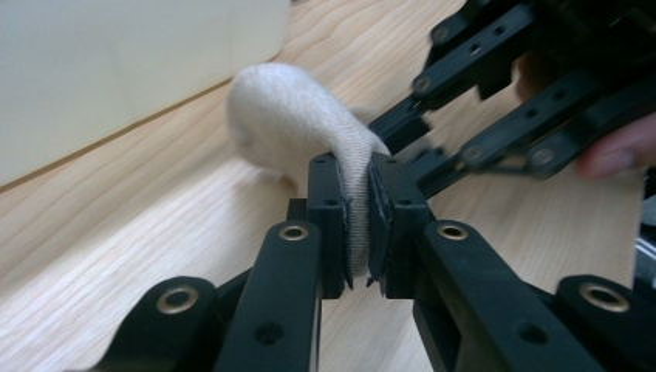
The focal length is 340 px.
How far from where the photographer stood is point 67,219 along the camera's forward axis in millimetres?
134

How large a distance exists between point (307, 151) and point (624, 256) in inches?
7.40

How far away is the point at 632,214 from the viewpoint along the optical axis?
19.7 cm

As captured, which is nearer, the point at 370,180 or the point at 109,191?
the point at 370,180

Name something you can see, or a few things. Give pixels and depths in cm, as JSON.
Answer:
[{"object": "sock", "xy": [294, 117], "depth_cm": 9.7}]

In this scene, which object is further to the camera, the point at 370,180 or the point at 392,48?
the point at 392,48

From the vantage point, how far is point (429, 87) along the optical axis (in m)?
0.141

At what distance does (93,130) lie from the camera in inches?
5.75

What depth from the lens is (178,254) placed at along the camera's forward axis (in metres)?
0.135

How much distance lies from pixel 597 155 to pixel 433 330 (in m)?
0.088

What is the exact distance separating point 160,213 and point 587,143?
161mm

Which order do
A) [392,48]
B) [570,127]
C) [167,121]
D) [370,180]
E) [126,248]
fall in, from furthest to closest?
[392,48]
[167,121]
[126,248]
[570,127]
[370,180]

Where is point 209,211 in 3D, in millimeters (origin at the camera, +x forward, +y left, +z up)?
(148, 52, -11)

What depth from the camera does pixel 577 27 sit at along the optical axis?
11.4 cm

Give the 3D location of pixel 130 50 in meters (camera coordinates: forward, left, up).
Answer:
(0.132, 0.078, 0.054)

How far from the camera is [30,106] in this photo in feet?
0.388

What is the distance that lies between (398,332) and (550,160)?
8.5 centimetres

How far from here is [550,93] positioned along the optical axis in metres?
0.116
